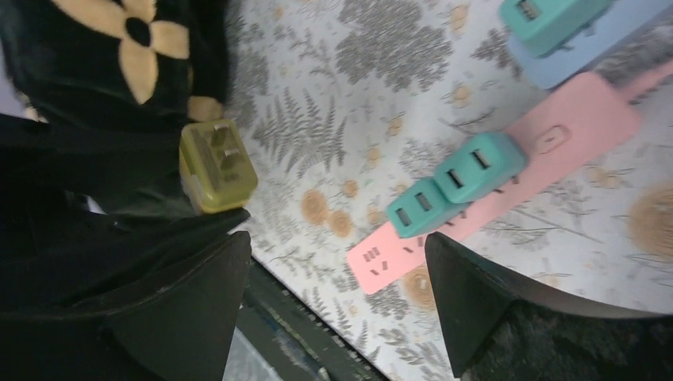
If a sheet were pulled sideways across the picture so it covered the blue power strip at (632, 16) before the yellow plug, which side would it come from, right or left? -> right
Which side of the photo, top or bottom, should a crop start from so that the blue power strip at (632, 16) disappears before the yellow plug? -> top
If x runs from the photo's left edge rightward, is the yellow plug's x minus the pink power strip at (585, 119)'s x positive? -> no
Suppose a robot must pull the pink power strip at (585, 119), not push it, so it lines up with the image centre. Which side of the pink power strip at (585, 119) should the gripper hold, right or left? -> left
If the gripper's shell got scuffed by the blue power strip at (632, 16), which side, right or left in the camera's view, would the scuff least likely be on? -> left
